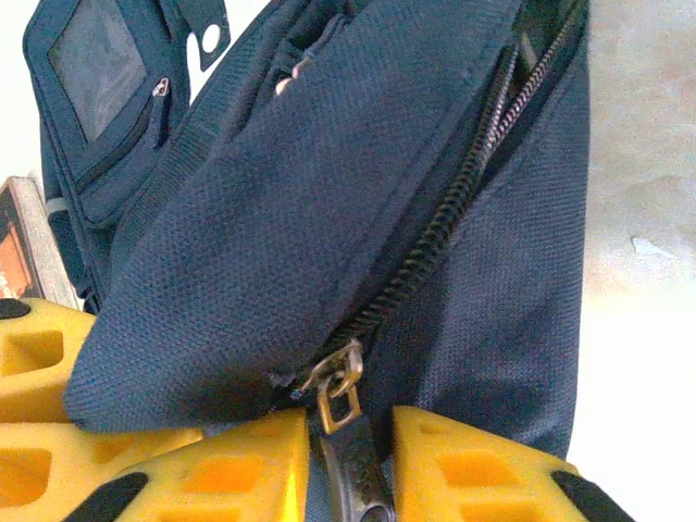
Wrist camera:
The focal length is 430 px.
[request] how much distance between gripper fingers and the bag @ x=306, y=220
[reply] 4.7 centimetres
